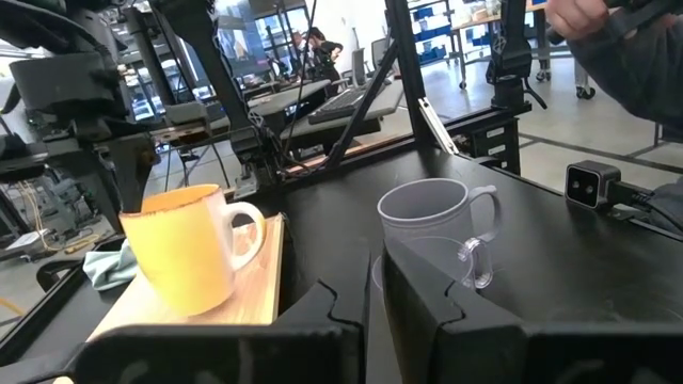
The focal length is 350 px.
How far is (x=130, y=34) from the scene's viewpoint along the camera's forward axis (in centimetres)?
111.1

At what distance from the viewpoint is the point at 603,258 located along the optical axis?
320mm

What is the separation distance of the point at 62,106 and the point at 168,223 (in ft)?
0.373

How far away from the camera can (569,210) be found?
40.3 centimetres

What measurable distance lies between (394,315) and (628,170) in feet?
8.223

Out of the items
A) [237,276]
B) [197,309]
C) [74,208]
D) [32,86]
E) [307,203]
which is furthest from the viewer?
[74,208]

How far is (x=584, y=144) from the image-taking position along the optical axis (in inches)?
96.47

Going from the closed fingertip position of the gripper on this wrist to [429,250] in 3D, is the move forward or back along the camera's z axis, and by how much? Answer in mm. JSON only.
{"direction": "forward", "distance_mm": 178}

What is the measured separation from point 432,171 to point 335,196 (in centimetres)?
18.1

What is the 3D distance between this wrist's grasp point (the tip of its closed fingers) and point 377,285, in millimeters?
272

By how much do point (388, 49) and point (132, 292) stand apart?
63.1cm

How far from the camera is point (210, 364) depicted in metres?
0.036

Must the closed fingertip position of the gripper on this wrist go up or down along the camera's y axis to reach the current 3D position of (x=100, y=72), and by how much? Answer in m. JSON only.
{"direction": "up", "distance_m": 0.110}

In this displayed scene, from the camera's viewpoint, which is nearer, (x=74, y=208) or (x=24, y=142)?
(x=24, y=142)

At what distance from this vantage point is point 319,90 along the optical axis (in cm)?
137.9

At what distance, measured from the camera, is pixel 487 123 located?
0.809 m

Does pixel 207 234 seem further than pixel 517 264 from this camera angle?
No

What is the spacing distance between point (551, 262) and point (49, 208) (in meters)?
4.691

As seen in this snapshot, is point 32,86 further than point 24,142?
No

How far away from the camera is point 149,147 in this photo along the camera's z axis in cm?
31.2

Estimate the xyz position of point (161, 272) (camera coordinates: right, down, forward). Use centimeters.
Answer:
(-15.3, 6.5, 28.8)

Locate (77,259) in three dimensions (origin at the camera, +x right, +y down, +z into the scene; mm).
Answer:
(-486, 117, 623)

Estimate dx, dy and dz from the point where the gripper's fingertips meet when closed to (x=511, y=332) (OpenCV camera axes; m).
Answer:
(0.009, -0.004, -0.071)

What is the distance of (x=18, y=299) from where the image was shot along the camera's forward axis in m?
2.638

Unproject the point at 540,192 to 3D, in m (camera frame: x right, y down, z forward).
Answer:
(0.262, -0.004, 0.458)

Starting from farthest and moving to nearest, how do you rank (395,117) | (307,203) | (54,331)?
(395,117)
(307,203)
(54,331)

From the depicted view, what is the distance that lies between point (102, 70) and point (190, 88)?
89.9 cm
